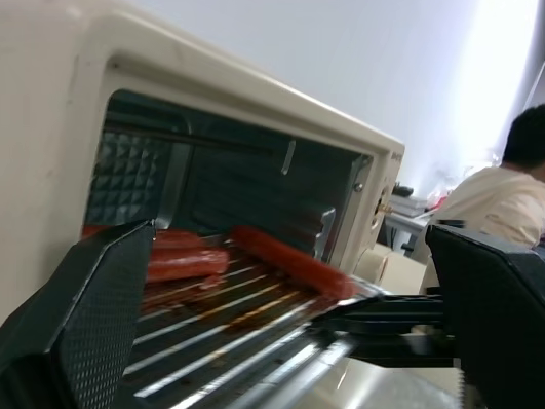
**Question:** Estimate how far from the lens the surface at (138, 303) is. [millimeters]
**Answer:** 90

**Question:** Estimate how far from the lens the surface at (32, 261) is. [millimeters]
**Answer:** 103

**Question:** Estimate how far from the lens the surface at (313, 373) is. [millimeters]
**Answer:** 185

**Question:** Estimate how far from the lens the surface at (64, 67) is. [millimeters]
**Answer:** 98

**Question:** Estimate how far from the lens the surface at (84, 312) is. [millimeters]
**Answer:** 64

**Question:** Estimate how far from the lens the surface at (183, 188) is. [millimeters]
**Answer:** 435

